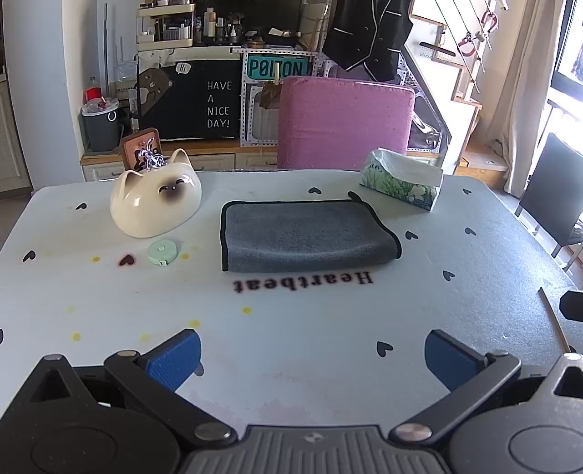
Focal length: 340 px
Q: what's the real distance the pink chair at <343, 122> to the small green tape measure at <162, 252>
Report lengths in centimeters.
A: 142 centimeters
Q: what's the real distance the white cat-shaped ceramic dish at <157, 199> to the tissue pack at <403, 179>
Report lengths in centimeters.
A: 48 centimeters
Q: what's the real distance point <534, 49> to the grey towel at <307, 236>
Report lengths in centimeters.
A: 280 centimeters
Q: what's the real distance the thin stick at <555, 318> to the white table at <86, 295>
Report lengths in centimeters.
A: 81 centimeters
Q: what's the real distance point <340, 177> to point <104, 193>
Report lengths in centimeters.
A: 54 centimeters
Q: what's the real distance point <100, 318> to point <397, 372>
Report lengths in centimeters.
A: 42 centimeters
